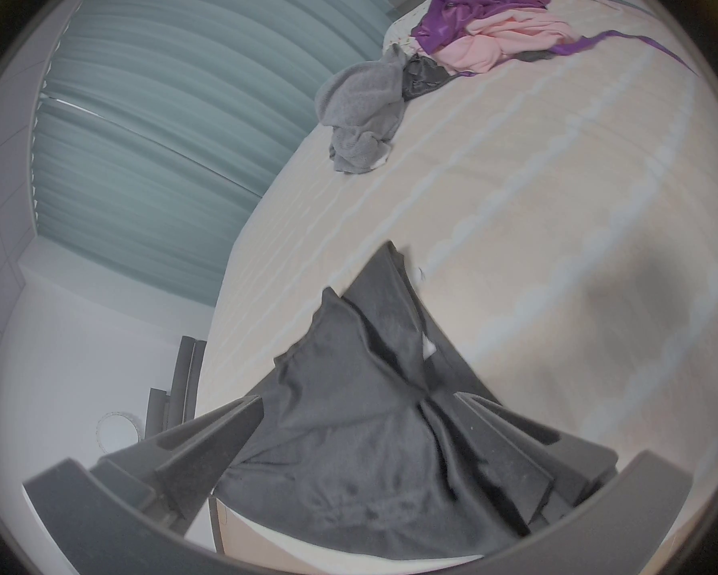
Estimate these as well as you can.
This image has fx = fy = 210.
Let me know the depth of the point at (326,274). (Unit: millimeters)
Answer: 269 mm
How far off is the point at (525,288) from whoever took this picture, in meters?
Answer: 0.108 m
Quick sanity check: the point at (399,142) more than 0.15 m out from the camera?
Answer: Yes
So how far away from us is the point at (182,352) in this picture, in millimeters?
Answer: 1673 mm
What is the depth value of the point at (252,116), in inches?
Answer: 39.7 in
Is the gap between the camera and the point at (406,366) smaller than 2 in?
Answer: No
